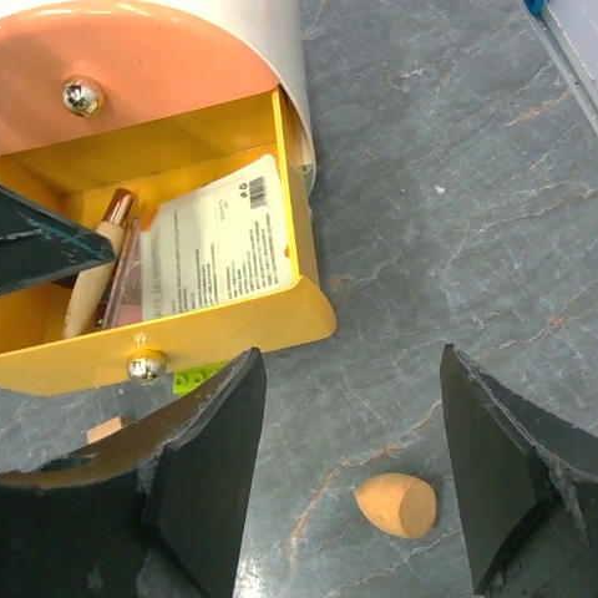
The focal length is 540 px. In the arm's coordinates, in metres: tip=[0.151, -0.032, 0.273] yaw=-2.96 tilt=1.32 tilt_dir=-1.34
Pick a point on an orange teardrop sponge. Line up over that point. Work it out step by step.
Orange teardrop sponge: pixel (399, 503)
Spot straight below the gripper: (429, 475)
Gap right in the image ≈ -0.017 m
Gap up in the image ≈ -0.022 m
Image right, in the arm's axes = (cos(yaw), sin(yaw)) = (cos(-2.96), sin(-2.96)) = (-0.984, -0.181)
Image up, in the arm's axes = (-sin(yaw), cos(yaw)) = (0.181, -0.984)
Move = gap right * image right + gap up * image up = -0.017 * (-0.984, -0.181) + (-0.022) * (0.181, -0.984) = (0.013, 0.025) m
Goal = tip + move = (0.151, -0.032) + (0.013, 0.025) = (0.164, -0.007) m
Distance to move = sqrt(0.013^2 + 0.025^2) = 0.028 m
Lined up already (within 0.02 m)? 0.028 >= 0.02, so no
